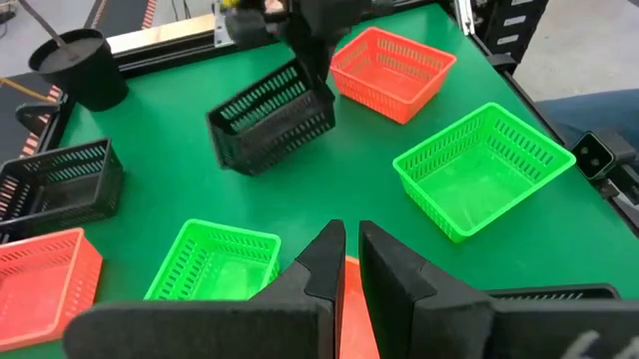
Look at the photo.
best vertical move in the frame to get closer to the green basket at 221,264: down
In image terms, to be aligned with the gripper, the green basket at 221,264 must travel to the right.
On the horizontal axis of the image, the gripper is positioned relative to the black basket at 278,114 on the right.
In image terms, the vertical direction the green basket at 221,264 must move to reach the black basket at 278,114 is up.
